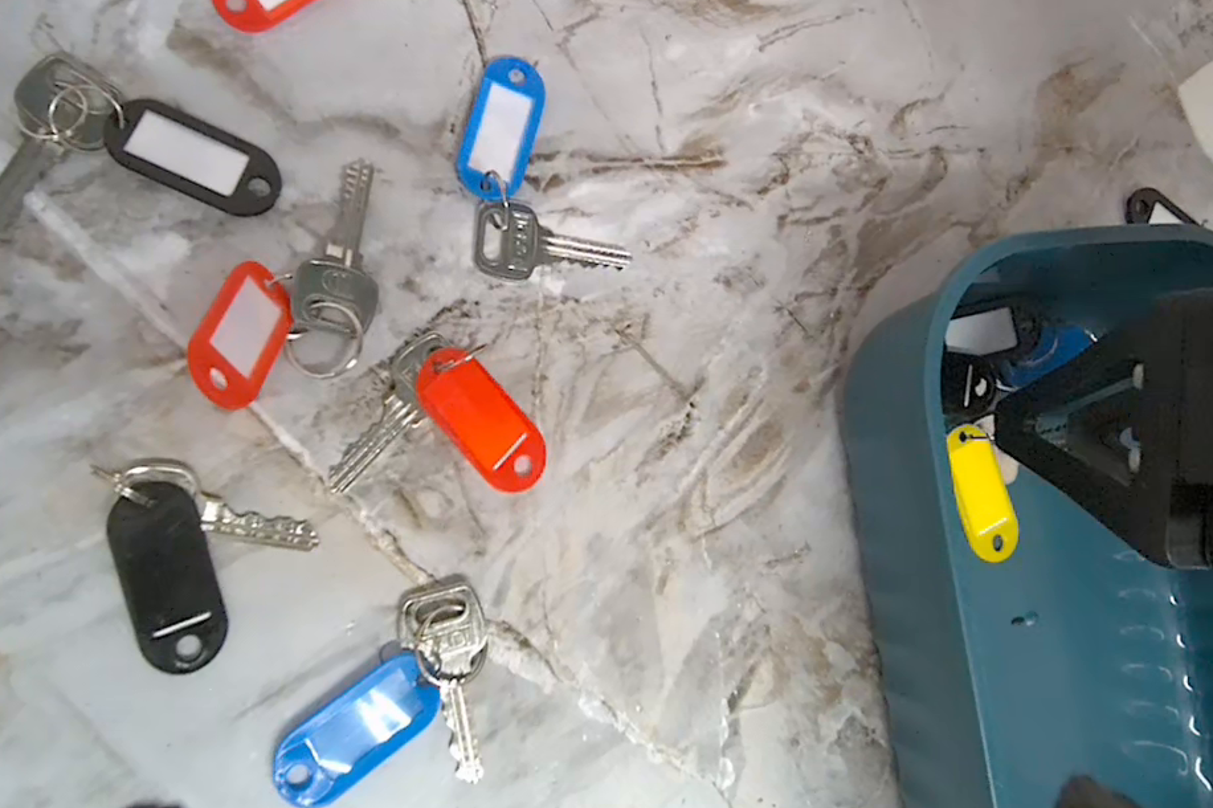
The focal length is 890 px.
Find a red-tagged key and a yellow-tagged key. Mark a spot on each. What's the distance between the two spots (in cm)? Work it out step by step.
Red-tagged key: pixel (469, 402), depth ≈ 27.1 cm
Yellow-tagged key: pixel (980, 457), depth ≈ 32.9 cm
Difference across the image ≈ 18.0 cm
Depth difference = 32.9 − 27.1 = 5.8 cm
Straight-line distance = √(difference across the image² + depth difference²) = √(18.0² + 5.8²) = 18.9 cm
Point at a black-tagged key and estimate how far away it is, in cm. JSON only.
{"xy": [178, 149], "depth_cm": 25.6}
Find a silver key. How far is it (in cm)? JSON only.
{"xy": [62, 98], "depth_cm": 25.0}
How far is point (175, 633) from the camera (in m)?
0.237
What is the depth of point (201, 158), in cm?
25.8
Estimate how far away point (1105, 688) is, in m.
0.337
